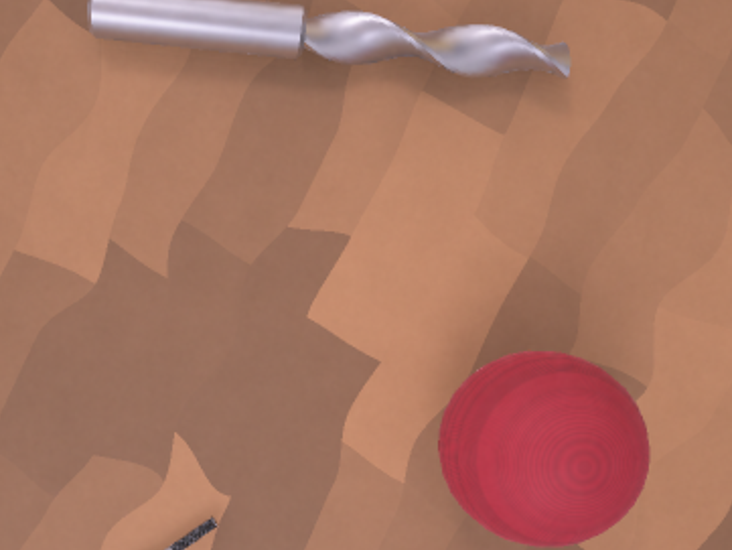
Say which is more distant from the camera: the point at 361,153 or the ball located at 544,449. -> I'd go with the point at 361,153.
What is the depth value of the point at 445,27? Report lengths in cm. A rough figure will do. -> Close to 20 centimeters.
Work out how far the point at 649,526 is from the camera's viewpoint. Report lengths in cm. A rough figure will do. -> Roughly 20 centimeters.
